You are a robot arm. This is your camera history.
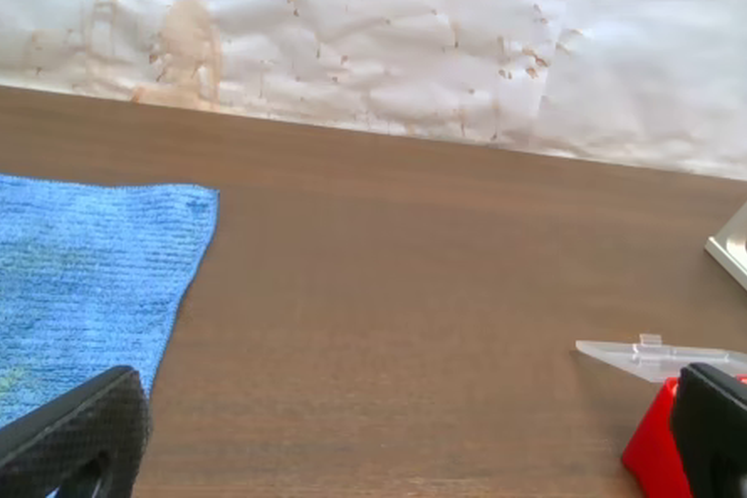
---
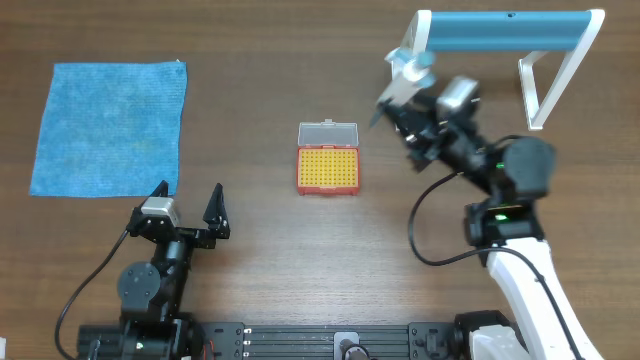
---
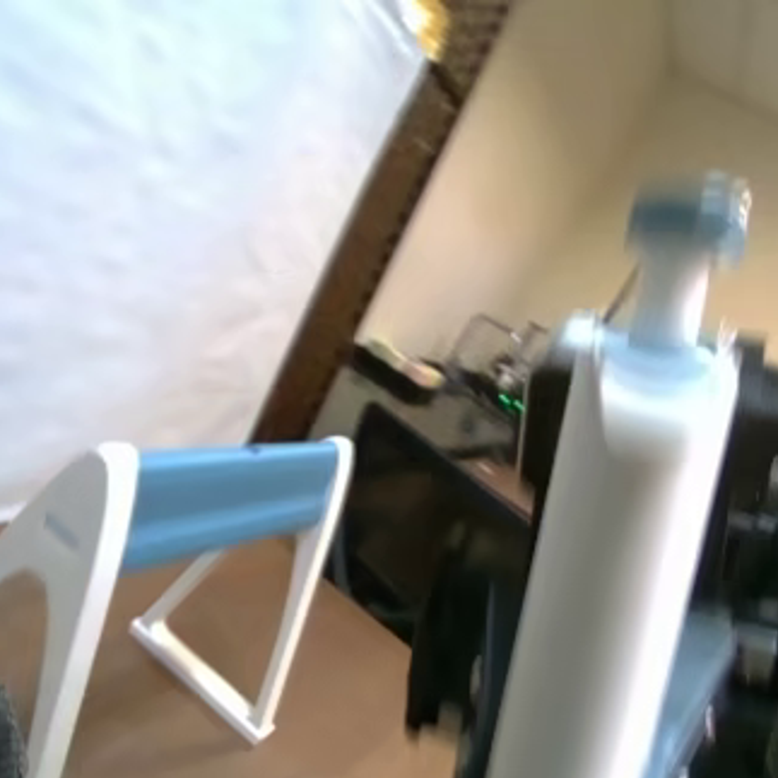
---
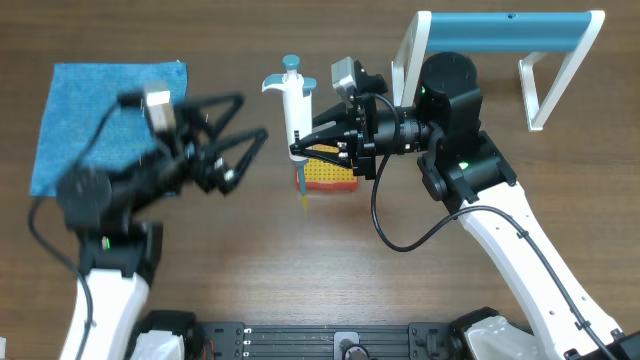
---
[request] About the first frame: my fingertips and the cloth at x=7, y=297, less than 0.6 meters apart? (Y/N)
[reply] Y
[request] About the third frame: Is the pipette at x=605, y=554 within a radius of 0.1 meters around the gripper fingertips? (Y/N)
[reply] Y
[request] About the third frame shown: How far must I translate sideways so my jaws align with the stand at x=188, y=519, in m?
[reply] left 0.140
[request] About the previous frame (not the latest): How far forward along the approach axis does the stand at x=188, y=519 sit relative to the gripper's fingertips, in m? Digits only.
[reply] 0.339
